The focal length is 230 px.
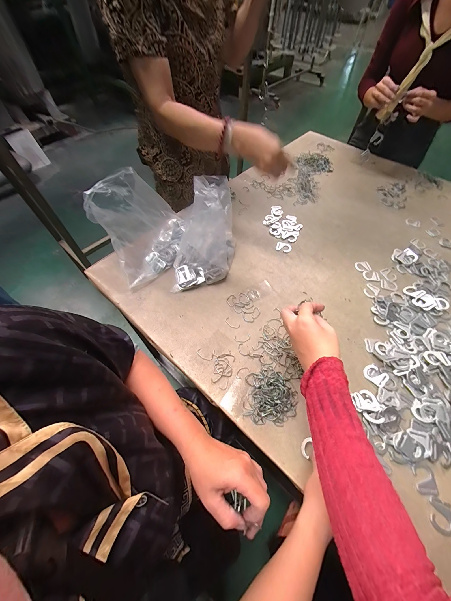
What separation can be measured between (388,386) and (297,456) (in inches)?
9.56

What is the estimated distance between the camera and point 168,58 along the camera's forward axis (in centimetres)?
53.9

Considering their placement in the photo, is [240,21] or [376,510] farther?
[240,21]

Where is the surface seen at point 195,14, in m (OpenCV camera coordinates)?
(-0.075, -0.715, 0.564)

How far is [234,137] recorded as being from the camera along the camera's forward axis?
493mm

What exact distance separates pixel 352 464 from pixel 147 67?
2.671 feet

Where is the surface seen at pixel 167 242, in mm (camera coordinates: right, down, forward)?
(-165, -163, 638)

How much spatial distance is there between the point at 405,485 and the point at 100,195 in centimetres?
80.2

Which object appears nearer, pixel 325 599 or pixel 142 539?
pixel 142 539

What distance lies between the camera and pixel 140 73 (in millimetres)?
547

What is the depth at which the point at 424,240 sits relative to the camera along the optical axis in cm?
72.7

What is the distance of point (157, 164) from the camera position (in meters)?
0.770

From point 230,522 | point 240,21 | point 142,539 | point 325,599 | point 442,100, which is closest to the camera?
point 142,539

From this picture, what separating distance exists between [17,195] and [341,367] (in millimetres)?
2730

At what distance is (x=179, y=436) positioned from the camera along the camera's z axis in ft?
1.049

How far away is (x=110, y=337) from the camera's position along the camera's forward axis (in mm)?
328

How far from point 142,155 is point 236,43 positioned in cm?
47.4

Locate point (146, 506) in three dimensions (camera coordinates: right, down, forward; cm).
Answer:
(-8.6, 22.2, 24.4)

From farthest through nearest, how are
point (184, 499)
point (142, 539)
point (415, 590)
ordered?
1. point (184, 499)
2. point (142, 539)
3. point (415, 590)

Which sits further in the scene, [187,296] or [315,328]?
[187,296]

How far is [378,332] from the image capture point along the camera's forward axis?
535 millimetres

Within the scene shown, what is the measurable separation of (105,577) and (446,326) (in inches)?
29.63

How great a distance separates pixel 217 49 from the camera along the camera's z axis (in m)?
0.641
